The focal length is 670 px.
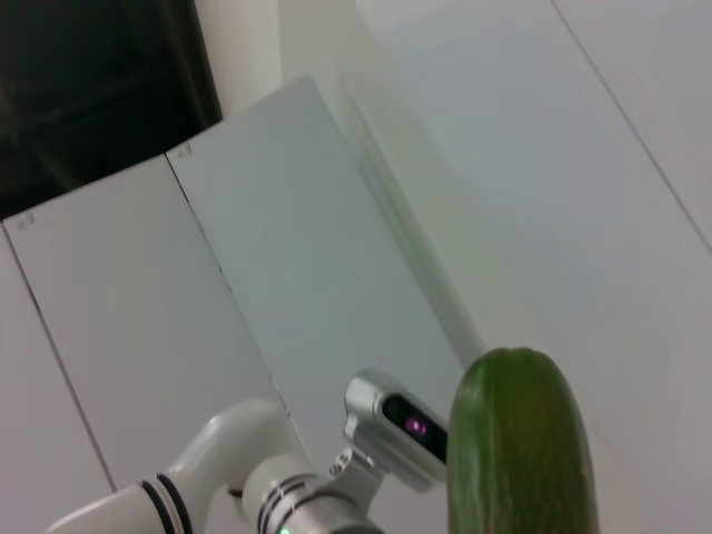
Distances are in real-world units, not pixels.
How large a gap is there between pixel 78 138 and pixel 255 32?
93.15 inches

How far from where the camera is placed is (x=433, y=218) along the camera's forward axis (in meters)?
1.156

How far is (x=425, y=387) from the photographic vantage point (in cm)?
133.2

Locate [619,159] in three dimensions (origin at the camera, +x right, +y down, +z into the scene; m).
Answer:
(0.223, -0.096, 0.593)

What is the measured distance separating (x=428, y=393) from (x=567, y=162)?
753 millimetres

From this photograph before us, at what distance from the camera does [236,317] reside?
1.408 m

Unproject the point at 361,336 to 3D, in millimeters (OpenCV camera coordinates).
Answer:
(-5, 137, 1362)

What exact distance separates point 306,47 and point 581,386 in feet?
3.039

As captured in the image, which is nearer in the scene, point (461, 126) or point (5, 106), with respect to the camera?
point (461, 126)

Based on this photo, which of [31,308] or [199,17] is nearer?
[31,308]

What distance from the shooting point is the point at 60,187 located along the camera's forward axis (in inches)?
149.85

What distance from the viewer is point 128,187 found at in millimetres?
1459

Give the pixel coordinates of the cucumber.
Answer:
[518,445]

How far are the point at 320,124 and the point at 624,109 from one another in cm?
92.1

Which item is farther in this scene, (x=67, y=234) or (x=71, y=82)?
(x=71, y=82)

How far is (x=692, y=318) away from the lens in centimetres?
59.9

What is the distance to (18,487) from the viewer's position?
1364 mm

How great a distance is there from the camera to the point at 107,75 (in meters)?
3.677
